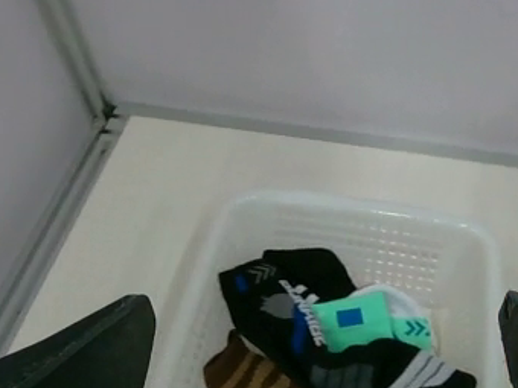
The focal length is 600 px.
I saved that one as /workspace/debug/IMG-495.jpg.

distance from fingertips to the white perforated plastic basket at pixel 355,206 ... 41.7 centimeters.
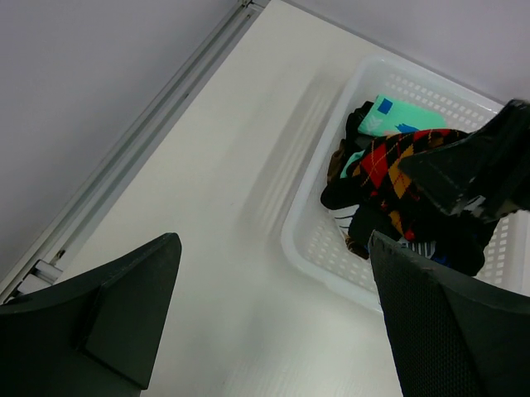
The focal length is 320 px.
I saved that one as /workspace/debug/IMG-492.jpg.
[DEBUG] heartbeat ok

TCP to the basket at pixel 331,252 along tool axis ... 14.5 centimeters.
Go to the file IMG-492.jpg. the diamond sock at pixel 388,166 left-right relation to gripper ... Right.
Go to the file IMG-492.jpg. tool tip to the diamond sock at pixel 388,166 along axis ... 18.1 centimeters.
